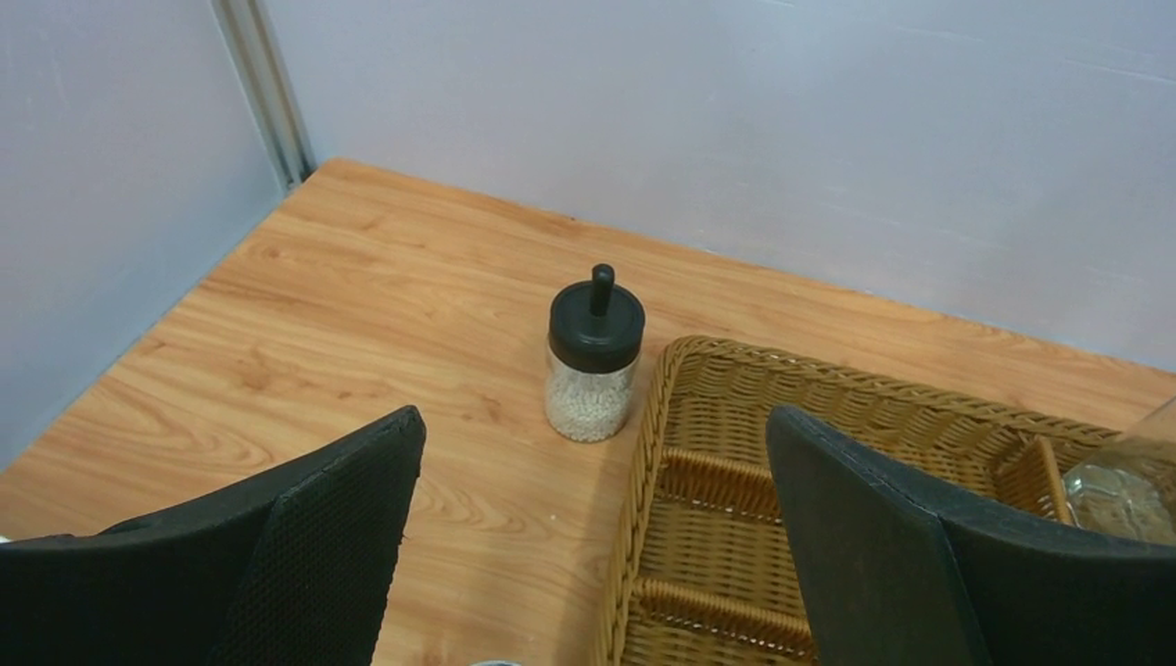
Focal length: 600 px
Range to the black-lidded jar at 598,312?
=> 38 cm.
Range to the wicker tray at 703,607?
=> 32 cm.
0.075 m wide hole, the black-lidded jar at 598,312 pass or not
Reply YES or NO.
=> YES.
